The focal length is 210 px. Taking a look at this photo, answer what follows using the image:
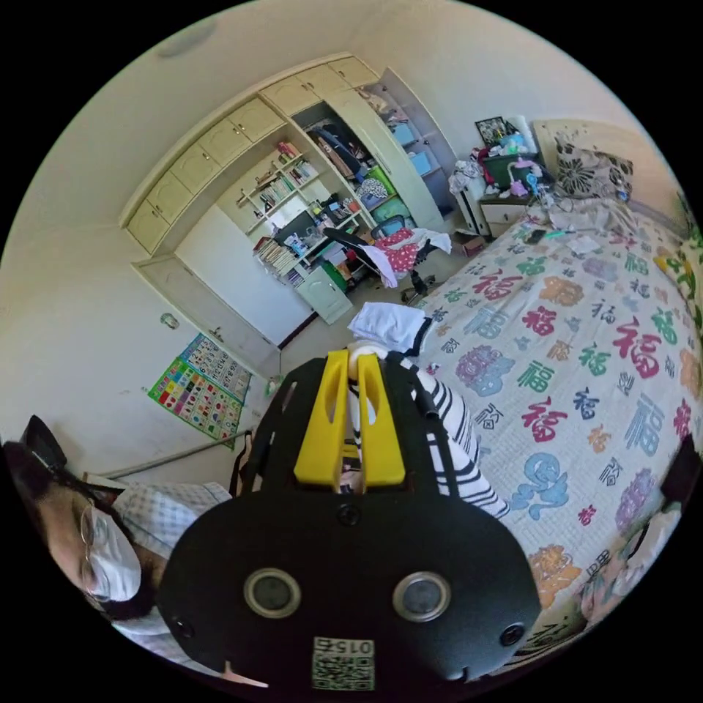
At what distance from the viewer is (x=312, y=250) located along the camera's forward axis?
211.0 cm

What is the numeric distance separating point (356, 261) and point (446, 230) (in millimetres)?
1324

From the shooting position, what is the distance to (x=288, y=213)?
89.59 inches

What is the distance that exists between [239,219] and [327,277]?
1.54 meters

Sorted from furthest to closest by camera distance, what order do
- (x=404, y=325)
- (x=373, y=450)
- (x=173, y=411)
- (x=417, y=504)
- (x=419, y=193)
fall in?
(x=419, y=193) > (x=173, y=411) > (x=404, y=325) > (x=373, y=450) > (x=417, y=504)

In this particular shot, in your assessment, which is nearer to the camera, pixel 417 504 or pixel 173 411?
pixel 417 504

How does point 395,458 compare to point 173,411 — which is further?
point 173,411

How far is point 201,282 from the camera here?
2.41 m

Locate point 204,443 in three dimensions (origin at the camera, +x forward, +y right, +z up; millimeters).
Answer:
(1119, -980, -588)

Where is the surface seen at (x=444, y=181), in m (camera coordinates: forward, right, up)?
(1.968, 1.274, 2.330)

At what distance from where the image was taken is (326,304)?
2555mm

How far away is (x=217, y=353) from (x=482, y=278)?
230.8cm

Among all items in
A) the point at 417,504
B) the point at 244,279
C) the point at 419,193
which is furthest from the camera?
the point at 244,279

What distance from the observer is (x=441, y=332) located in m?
0.82

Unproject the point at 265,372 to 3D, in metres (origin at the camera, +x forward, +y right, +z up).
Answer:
(2.471, -1.058, -0.196)

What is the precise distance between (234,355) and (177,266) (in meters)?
1.62

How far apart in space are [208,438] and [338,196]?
2.91 m

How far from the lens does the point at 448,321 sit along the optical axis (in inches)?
32.64

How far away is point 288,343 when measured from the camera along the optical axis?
333.3 cm

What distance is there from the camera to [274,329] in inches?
124.30

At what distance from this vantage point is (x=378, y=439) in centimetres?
7.0

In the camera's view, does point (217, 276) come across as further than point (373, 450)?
Yes

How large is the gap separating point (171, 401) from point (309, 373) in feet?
5.21
